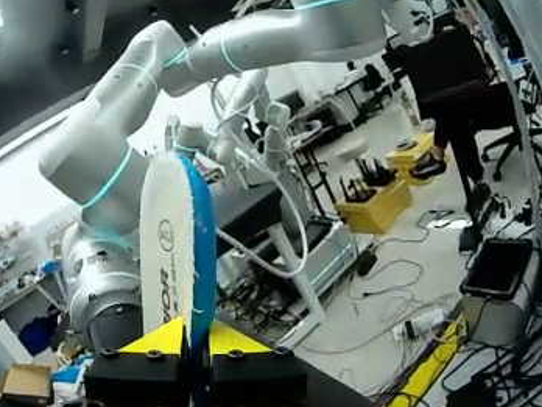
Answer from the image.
By my estimate, pixel (401, 120) is 4.63 m from the camera.
Going straight from the insole seen at (172, 233) to pixel (73, 83) covers 4.67 m.
The 3D distance between pixel (192, 144) and pixel (246, 81) comes to 0.35 m.
From where the picture was taken, the insole seen at (172, 233) is about 0.12 m away.
Along the camera's viewing axis, pixel (192, 144) is 1.36 m out.
Seen from the camera, pixel (31, 298) lies at a depth of 3.36 m.
